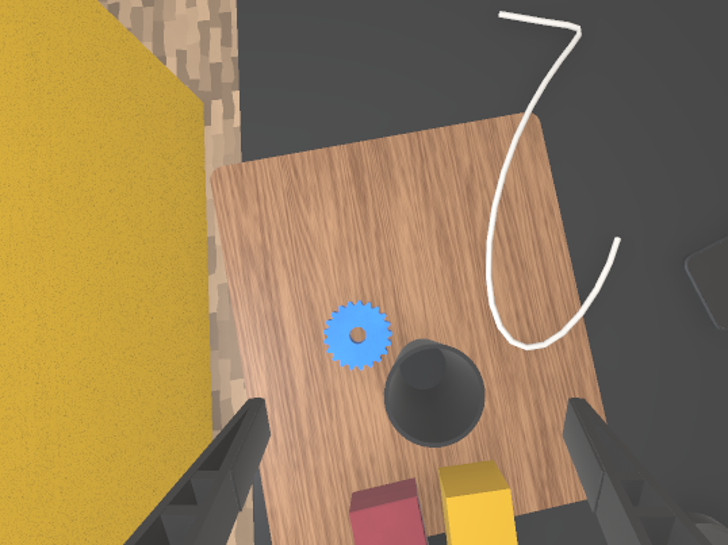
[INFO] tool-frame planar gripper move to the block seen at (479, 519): 5.0 centimetres to the right, 22.8 centimetres down.
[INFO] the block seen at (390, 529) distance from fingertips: 28.7 centimetres.
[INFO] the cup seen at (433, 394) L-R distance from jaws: 1.7 centimetres to the right.
